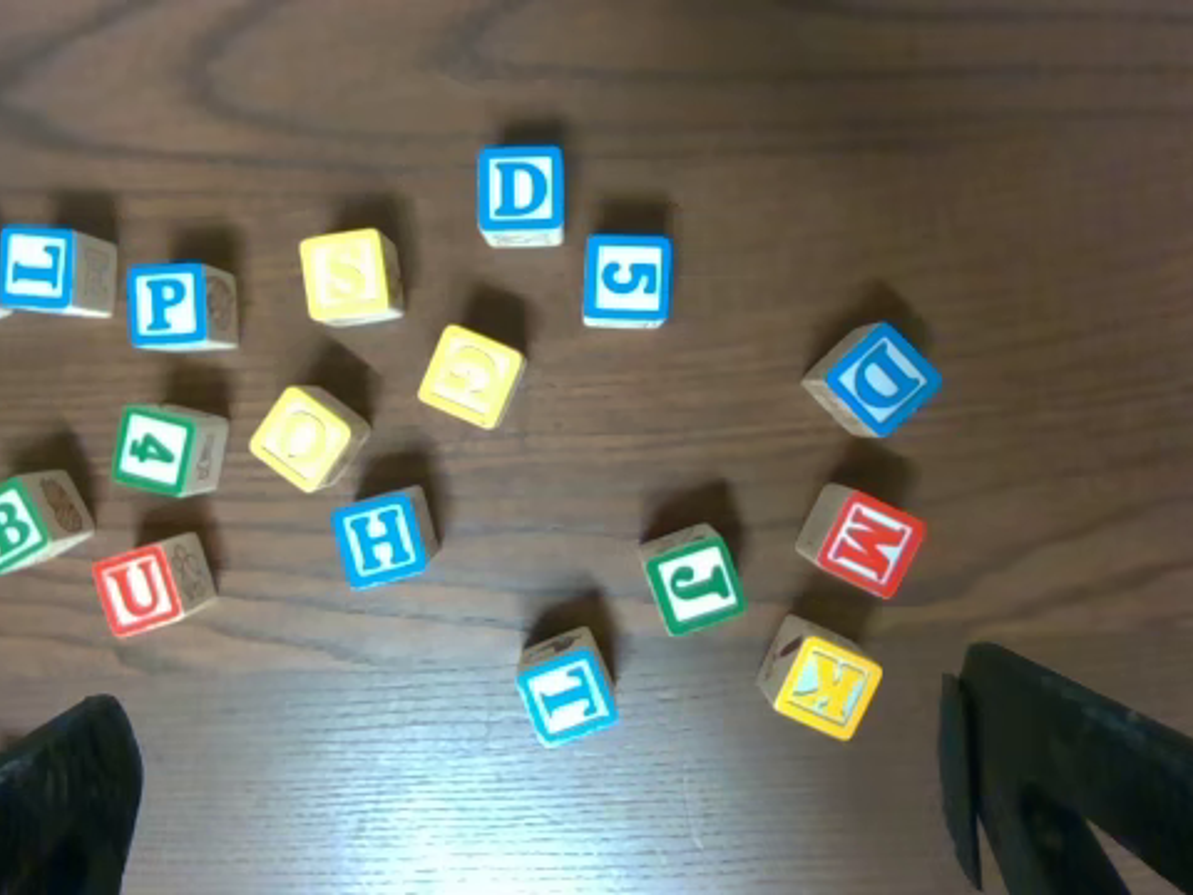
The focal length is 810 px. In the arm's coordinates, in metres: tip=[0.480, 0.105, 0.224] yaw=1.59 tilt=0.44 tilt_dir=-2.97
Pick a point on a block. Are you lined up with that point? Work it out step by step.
Block: pixel (876, 381)
Going straight down, the gripper lands at: (561, 535)
Offset right in the image: about 0.111 m
Offset up in the image: about 0.058 m
Image right, in the arm's axes = (cos(yaw), sin(yaw)) = (cos(1.59), sin(1.59)) = (-0.019, 1.000)
Image up, in the arm's axes = (-sin(yaw), cos(yaw)) = (-1.000, -0.019)
Move = offset right * image right + offset up * image up = 0.111 * (-0.019, 1.000) + 0.058 * (-1.000, -0.019) = (-0.060, 0.110) m
Target = tip + move = (0.480, 0.105) + (-0.060, 0.110) = (0.420, 0.215) m
Length of the move = sqrt((-0.060)^2 + 0.110^2) = 0.125 m
Lined up (within 0.02 m)? 0.125 >= 0.02, so no
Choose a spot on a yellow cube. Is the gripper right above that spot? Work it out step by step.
Yellow cube: pixel (478, 369)
Going straight down, the gripper lands at: (561, 535)
Offset right in the image: about -0.030 m
Offset up in the image: about 0.063 m
Image right, in the arm's axes = (cos(yaw), sin(yaw)) = (cos(1.59), sin(1.59)) = (-0.019, 1.000)
Image up, in the arm's axes = (-sin(yaw), cos(yaw)) = (-1.000, -0.019)
Move = offset right * image right + offset up * image up = -0.030 * (-0.019, 1.000) + 0.063 * (-1.000, -0.019) = (-0.062, -0.031) m
Target = tip + move = (0.480, 0.105) + (-0.062, -0.031) = (0.418, 0.074) m
Length of the move = sqrt((-0.062)^2 + (-0.031)^2) = 0.069 m
Lined up (within 0.02 m)? 0.069 >= 0.02, so no
